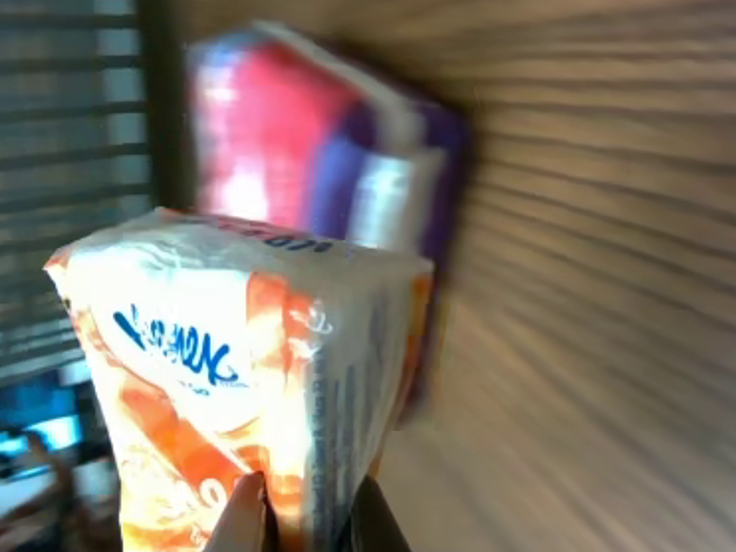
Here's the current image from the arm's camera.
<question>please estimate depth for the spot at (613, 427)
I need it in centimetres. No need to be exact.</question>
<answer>About 17 cm.</answer>
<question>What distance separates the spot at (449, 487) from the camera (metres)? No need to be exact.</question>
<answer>About 0.24 m.</answer>
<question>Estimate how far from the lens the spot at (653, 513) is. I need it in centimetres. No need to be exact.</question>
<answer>About 16 cm.</answer>
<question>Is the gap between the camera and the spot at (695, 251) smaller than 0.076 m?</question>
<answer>Nope.</answer>
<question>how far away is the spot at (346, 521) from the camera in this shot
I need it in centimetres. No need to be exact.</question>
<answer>About 8 cm.</answer>
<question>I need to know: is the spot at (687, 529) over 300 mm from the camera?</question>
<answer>Nope.</answer>
